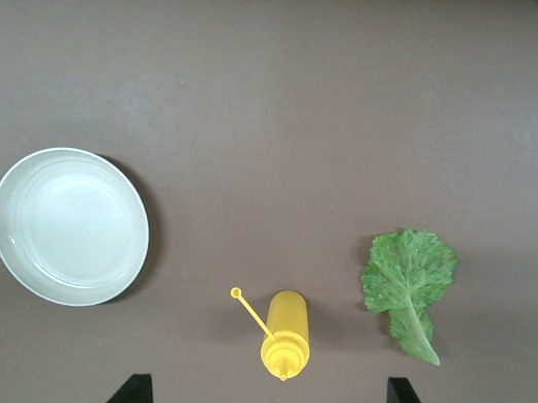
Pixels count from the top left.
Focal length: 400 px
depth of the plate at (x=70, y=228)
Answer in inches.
That's 20.3 in.
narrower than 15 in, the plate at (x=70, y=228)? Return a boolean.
true
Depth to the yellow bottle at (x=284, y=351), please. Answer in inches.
Estimated at 14.9 in.
